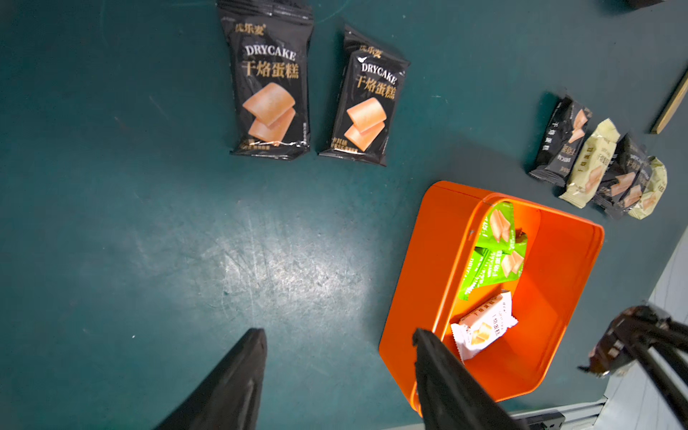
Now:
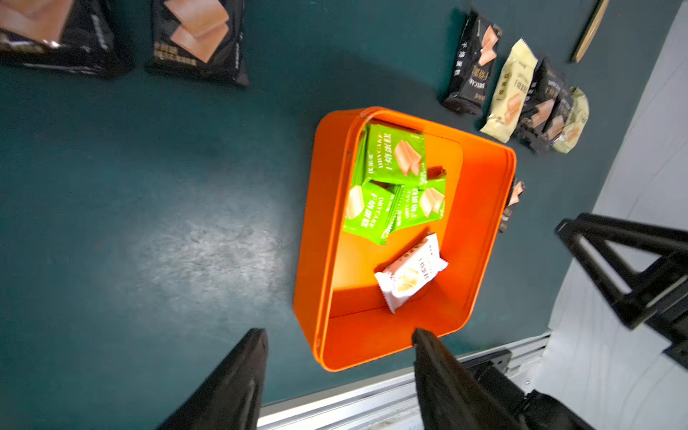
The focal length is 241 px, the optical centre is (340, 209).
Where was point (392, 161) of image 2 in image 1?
[488, 229]
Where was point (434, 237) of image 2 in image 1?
[509, 295]
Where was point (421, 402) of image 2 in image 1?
on the gripper
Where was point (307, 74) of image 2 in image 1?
[424, 152]
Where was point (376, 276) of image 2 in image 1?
[452, 327]
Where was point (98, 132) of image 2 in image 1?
[275, 198]
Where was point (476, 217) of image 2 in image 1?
[553, 282]
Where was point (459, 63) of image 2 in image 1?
[548, 140]
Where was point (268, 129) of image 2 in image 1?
[388, 196]
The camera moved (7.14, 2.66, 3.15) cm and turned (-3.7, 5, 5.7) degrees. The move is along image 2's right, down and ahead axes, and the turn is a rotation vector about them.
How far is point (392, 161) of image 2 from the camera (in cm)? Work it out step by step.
Match in image 1: (488, 229)
Lens distortion: small
With the camera's turn undone = (488, 229) rotated by (3.7, -5, -5.7) degrees = (461, 200)
Shift in x = 461 - 392 = 69 px
Pixels from centre = 461 - 340 = 121 px
Depth = (focal length * move right - pixels from centre * move ahead) / shift = (241 * 7.14 - 121 * 3.15) / 69 = (1720.74 - 381.15) / 69 = 1339.59 / 69 = 19.4 cm
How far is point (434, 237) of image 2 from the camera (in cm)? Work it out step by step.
Match in image 1: (509, 295)
Lens distortion: small
With the camera's turn undone = (509, 295) rotated by (3.7, -5, -5.7) degrees = (483, 259)
Shift in x = 483 - 434 = 49 px
Pixels from centre = 483 - 340 = 143 px
Depth = (focal length * move right - pixels from centre * move ahead) / shift = (241 * 7.14 - 143 * 3.15) / 49 = (1720.74 - 450.45) / 49 = 1270.29 / 49 = 25.9 cm
